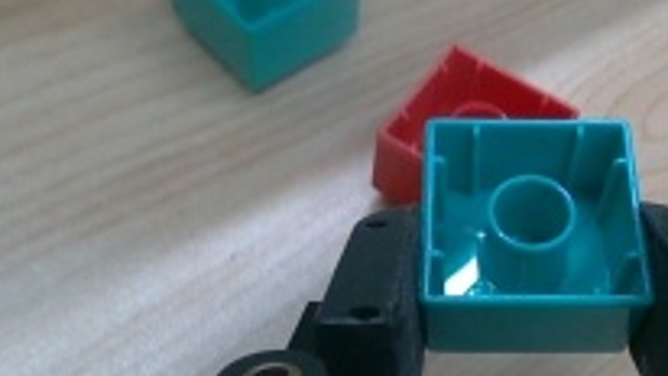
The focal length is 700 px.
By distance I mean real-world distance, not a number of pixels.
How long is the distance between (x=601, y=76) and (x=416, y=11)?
0.053 meters

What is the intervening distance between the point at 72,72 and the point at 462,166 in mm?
104

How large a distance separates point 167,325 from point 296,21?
0.070 meters

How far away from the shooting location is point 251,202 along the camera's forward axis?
15.6 cm

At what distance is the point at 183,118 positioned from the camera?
167mm

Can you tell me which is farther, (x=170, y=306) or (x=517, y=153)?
(x=170, y=306)

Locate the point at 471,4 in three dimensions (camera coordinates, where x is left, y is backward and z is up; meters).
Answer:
(-0.038, -0.193, 0.051)

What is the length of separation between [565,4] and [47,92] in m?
0.135

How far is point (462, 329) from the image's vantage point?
9.2 cm

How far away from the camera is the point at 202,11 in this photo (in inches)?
6.49

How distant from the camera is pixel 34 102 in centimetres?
16.8

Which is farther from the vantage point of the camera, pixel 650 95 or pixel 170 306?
pixel 650 95

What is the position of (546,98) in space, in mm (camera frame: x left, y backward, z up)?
(-45, -146, 19)

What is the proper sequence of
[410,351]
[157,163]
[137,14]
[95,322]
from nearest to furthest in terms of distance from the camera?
[410,351] → [95,322] → [157,163] → [137,14]

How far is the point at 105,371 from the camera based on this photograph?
0.135 m

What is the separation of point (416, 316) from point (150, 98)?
4.02 inches

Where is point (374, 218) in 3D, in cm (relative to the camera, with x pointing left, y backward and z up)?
(-0.6, -10.3, -0.5)

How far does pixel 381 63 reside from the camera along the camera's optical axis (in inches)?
7.06

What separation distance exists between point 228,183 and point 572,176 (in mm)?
79

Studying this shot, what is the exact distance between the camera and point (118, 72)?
17.4 cm

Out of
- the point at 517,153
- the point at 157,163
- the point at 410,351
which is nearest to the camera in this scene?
the point at 410,351

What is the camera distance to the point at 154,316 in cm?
14.1
